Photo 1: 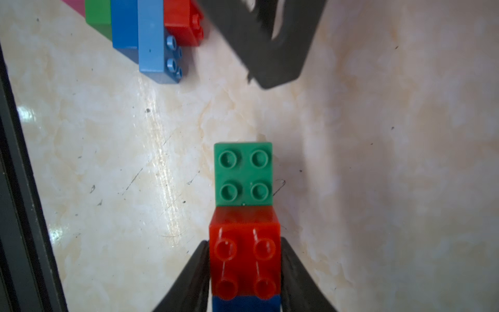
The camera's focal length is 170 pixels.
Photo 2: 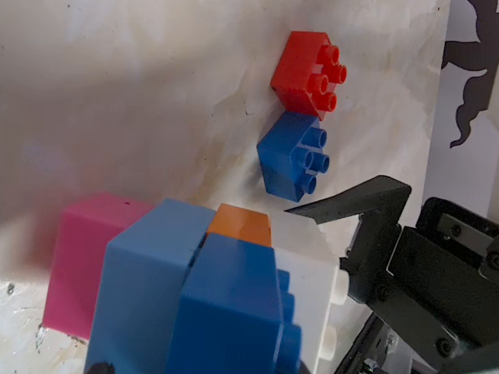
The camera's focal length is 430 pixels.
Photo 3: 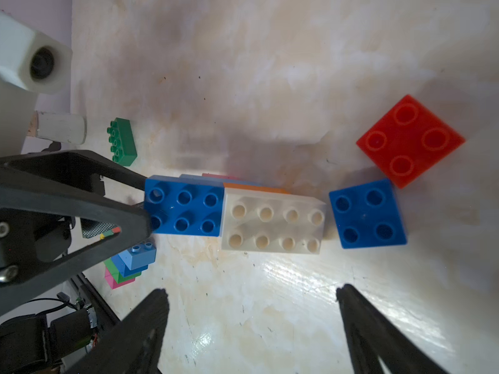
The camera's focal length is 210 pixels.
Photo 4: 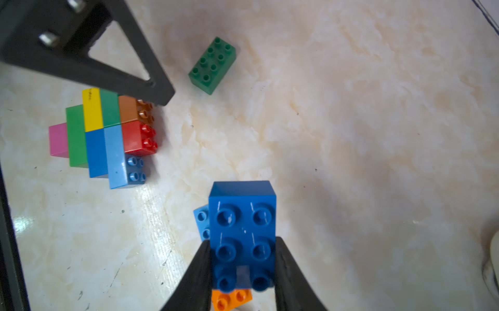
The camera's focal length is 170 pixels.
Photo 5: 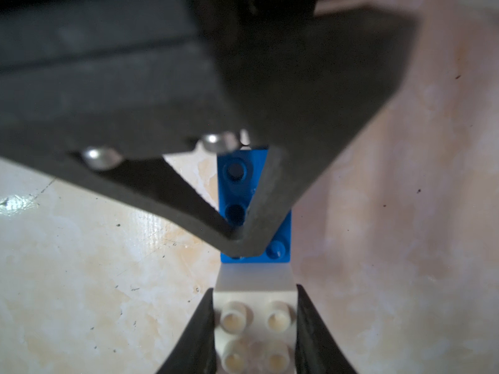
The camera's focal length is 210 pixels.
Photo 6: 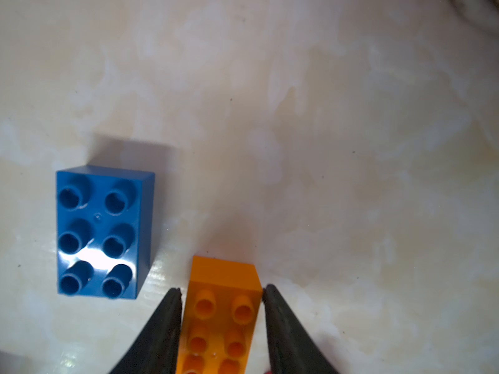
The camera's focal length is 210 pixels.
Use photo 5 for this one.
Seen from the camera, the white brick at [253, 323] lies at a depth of 3 inches.
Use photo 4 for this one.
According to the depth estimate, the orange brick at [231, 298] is 6 inches from the camera.
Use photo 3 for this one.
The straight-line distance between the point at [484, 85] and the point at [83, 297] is 26 inches.
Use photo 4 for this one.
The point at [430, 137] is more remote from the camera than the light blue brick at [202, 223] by 3 inches.
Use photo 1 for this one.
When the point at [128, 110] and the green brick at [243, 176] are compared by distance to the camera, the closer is the green brick at [243, 176].
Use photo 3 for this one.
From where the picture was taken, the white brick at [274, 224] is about 5 inches away.
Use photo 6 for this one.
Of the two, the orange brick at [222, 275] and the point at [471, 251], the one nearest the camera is the orange brick at [222, 275].
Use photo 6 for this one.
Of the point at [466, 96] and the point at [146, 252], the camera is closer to the point at [146, 252].
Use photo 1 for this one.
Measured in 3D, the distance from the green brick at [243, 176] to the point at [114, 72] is 6 inches.
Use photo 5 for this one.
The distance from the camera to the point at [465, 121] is 5 inches.
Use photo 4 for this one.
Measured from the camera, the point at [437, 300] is 8 inches away.
